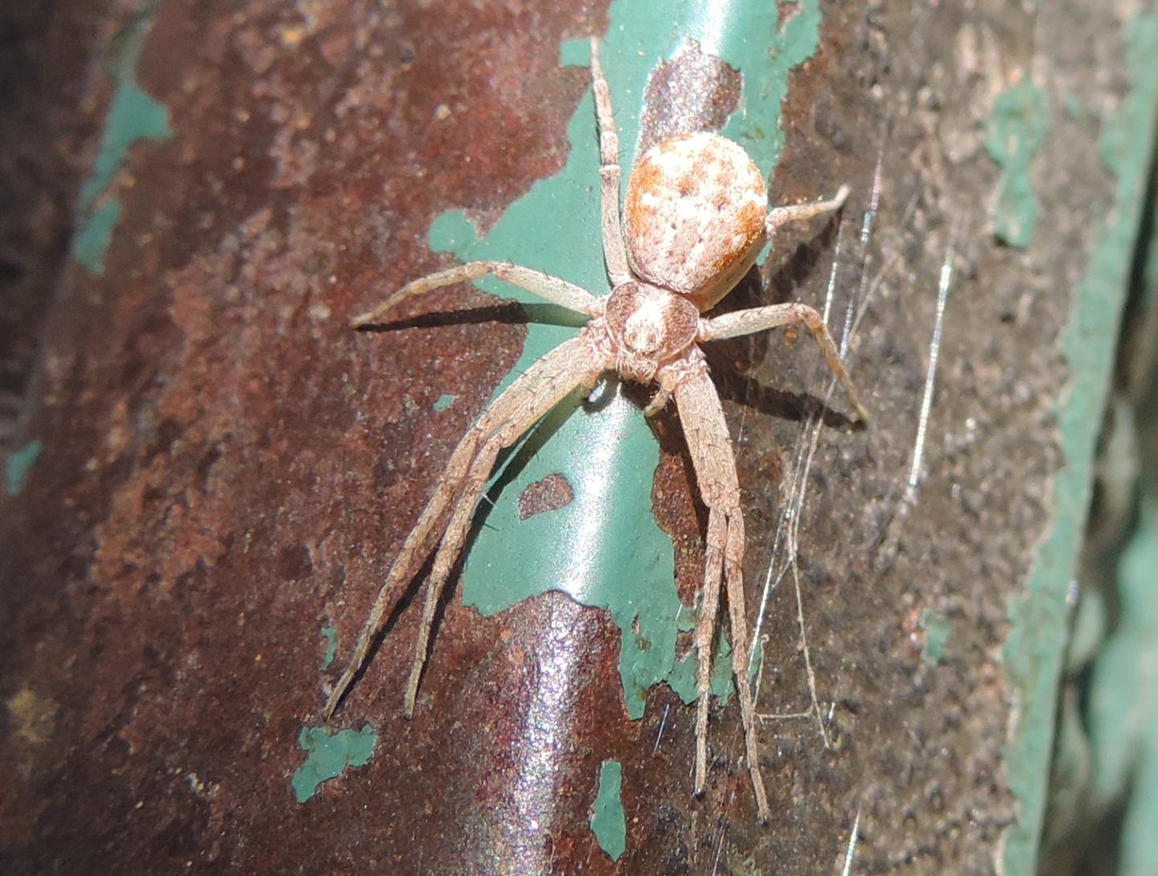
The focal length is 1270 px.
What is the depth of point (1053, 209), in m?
0.04
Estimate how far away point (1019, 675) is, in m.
0.04
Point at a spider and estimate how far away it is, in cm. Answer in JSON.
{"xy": [644, 345], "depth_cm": 3.6}
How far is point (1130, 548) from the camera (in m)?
0.04
